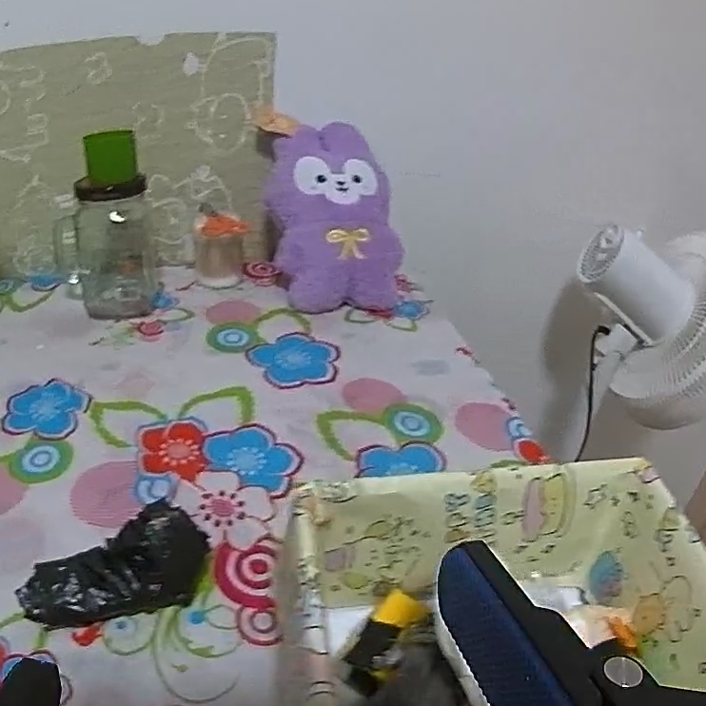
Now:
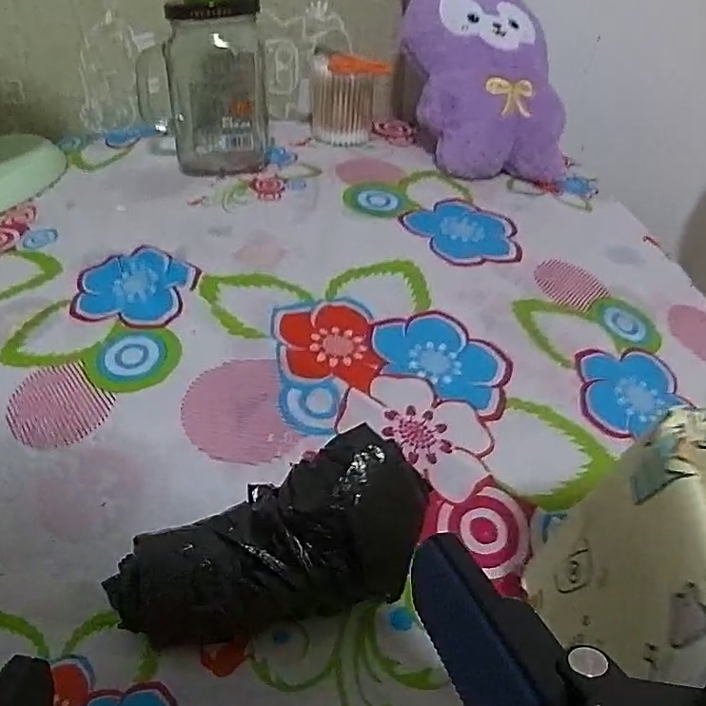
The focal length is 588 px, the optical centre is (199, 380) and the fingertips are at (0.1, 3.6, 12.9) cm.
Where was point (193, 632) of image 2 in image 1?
[67, 620]
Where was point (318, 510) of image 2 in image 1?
[135, 548]
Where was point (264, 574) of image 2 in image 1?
[108, 586]
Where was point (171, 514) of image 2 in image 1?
[58, 554]
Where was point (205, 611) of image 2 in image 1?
[74, 608]
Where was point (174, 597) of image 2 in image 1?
[55, 599]
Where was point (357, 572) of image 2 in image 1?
[163, 588]
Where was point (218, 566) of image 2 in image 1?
[81, 581]
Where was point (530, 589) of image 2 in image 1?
[277, 601]
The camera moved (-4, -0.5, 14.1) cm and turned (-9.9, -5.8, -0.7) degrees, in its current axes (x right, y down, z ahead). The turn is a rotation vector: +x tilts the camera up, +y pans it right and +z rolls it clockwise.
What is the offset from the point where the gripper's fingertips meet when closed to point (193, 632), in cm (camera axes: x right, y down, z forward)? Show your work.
Match in image 1: (67, 620)
Lens distortion: too large to triangulate
Depth by eye ≈ 17.5 cm
Right of the camera ≈ -0.2 cm
Down from the camera ≈ 8.0 cm
Offset = (right, down, depth) - fingertips = (-0.2, 8.0, 17.5) - (0.1, 3.6, 12.9) = (-0.3, 4.4, 4.6) cm
Would the fingertips close on that exact spot? no
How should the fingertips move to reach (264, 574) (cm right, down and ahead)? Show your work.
Match in image 1: (108, 586)
Lens distortion: too large to triangulate
Depth by eye ≈ 17.2 cm
Right of the camera ≈ 2.0 cm
Down from the camera ≈ 5.9 cm
Offset = (right, down, depth) - fingertips = (2.0, 5.9, 17.2) - (0.1, 3.6, 12.9) = (1.9, 2.3, 4.3) cm
Would the fingertips close on that exact spot? no
